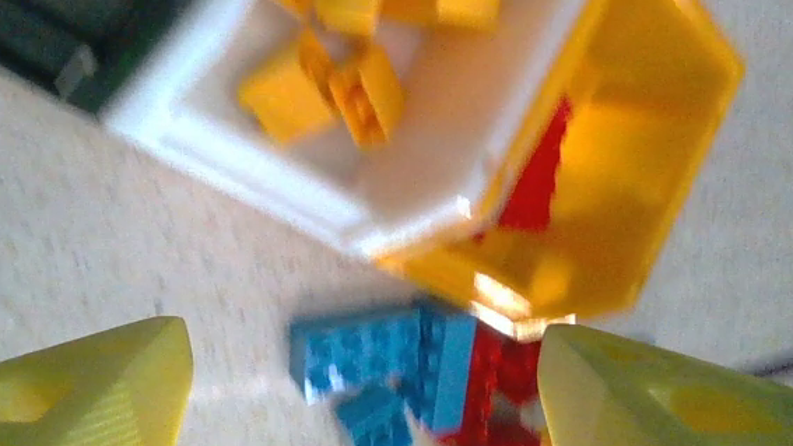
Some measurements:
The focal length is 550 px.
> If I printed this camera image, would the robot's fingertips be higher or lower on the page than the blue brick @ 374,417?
The robot's fingertips are higher in the camera image.
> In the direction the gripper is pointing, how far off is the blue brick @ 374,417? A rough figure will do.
Something like 4 in.
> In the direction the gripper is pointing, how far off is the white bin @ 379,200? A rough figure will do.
Something like 5 in.
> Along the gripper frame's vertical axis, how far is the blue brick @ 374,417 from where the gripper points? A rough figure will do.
You'd move 7 in down.
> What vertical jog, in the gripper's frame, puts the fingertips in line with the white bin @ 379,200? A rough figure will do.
It's 2 in down.
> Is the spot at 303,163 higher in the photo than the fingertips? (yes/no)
Yes.
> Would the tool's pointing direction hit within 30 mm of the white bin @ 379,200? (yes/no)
no
